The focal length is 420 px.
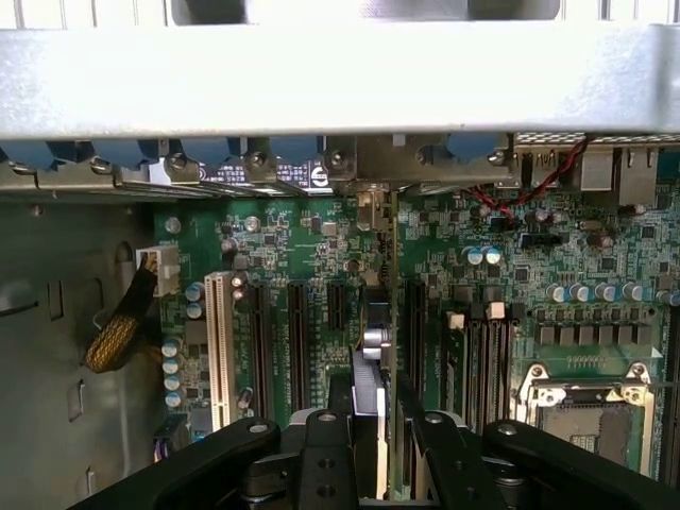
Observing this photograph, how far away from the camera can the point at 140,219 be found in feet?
0.715

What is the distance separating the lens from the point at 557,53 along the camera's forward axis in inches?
2.51

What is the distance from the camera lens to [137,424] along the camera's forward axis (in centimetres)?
21.1

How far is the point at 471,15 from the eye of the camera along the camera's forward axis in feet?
0.734

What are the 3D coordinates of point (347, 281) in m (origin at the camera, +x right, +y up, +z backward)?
(0.005, -0.011, -0.221)

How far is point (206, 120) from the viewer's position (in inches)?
2.55

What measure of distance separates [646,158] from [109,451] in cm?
27.6

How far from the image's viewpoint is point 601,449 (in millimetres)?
229

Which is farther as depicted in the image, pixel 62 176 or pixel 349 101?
pixel 62 176

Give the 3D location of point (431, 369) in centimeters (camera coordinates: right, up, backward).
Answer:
(5.0, -5.9, -22.6)

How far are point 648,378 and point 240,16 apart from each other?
0.295 m

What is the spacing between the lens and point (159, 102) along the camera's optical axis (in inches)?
2.53

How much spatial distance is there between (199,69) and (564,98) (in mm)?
57

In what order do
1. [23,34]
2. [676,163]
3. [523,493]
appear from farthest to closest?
[676,163]
[523,493]
[23,34]

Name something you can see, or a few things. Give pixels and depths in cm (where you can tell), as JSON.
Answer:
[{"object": "gpu", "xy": [372, 372]}, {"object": "motherboard", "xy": [296, 239], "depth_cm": 21.9}, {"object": "case", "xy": [340, 75], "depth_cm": 6.4}]

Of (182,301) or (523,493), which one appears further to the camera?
(182,301)

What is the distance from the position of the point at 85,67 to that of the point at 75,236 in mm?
125

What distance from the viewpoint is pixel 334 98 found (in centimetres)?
6.4
